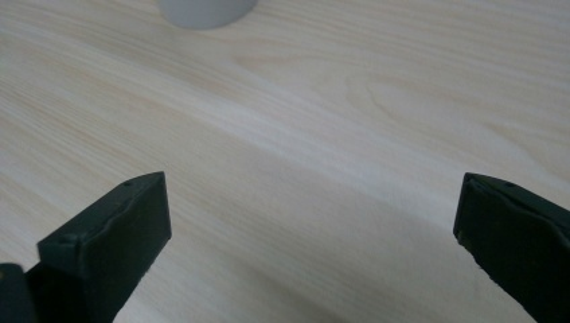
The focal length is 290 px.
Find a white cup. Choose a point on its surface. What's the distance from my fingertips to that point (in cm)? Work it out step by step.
Where the fingertips would meet: pixel (307, 178), depth: about 11.2 cm
White cup: pixel (192, 14), depth: about 21.9 cm
Forward = object depth - fingertip depth = 21.9 - 11.2 = 10.7 cm
Right of the fingertips: about -7.8 cm
Down from the fingertips: about -11.7 cm
Straight-line distance = sqrt(forward^2 + right^2 + down^2) = sqrt(10.7^2 + (-7.8)^2 + (-11.7)^2) = 17.7 cm
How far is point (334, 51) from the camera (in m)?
0.20
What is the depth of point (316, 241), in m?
0.14
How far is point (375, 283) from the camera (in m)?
0.13
